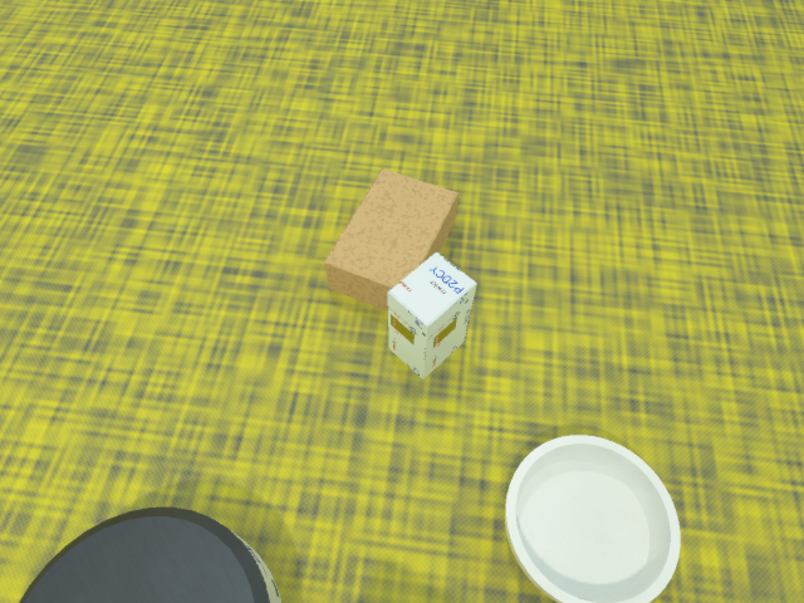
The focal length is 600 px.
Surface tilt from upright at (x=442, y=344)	0°
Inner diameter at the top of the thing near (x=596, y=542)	6 cm
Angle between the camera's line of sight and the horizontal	58°
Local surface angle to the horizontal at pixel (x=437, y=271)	0°
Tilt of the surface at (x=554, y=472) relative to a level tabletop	0°
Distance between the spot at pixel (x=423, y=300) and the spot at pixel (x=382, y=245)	6 cm
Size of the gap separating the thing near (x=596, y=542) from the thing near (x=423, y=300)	6 cm
